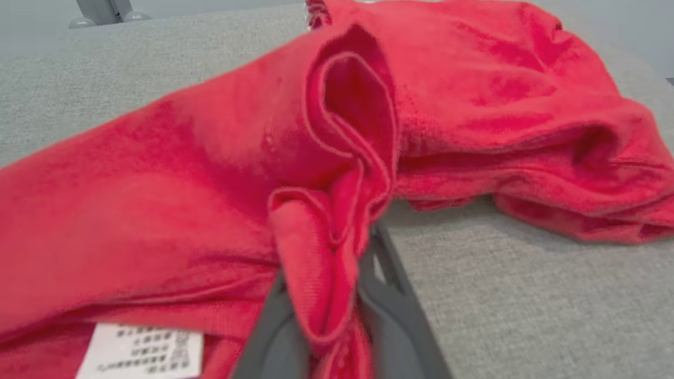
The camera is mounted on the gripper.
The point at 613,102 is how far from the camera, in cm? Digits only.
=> 16.3
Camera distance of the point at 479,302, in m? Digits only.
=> 0.153
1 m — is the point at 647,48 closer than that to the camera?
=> Yes
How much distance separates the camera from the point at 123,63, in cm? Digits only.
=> 27.0
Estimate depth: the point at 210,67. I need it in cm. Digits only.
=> 26.1
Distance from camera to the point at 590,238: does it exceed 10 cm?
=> Yes
